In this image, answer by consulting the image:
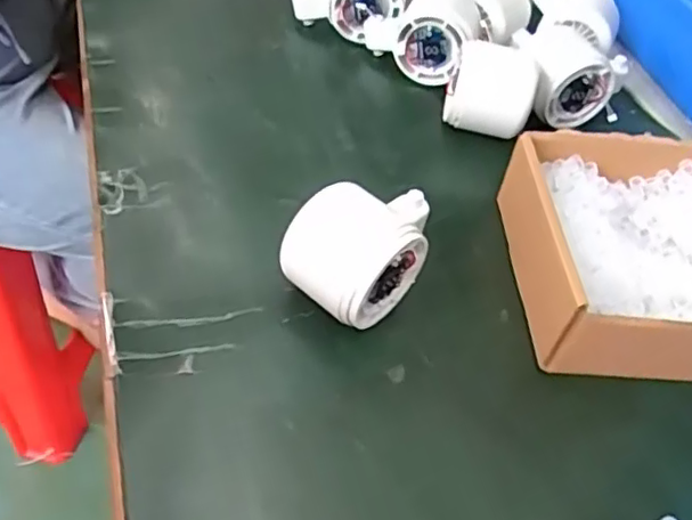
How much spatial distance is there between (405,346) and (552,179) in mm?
135

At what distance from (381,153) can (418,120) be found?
1.76 inches

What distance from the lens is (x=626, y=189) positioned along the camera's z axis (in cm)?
41.1

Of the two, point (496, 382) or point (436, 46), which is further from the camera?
point (436, 46)

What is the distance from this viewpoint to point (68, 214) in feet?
2.082

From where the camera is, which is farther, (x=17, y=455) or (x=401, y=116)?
(x=17, y=455)

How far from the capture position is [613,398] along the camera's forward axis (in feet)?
1.110

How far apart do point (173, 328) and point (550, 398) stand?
0.187 metres

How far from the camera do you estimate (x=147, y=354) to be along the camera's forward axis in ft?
1.030

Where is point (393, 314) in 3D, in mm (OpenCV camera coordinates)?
(25, 28, 351)

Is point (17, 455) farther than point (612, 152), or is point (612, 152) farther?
point (17, 455)

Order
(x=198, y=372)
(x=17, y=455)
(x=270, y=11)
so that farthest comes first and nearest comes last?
(x=17, y=455) > (x=270, y=11) > (x=198, y=372)

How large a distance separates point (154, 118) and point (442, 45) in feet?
0.687

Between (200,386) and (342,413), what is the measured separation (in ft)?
0.216

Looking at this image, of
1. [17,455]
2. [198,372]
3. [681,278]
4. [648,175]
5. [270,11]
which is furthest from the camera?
[17,455]

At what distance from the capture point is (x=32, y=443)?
1.040m

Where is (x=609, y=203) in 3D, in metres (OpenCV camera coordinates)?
(0.154, -0.033, 0.392)

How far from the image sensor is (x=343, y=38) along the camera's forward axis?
53.3 centimetres

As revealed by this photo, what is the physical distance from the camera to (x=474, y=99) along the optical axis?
1.467 ft

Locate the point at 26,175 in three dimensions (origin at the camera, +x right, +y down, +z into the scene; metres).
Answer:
(-0.292, -0.078, 0.626)

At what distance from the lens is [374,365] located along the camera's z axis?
33.2 cm

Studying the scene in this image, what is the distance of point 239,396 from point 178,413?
2.8 cm

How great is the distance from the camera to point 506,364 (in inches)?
13.70
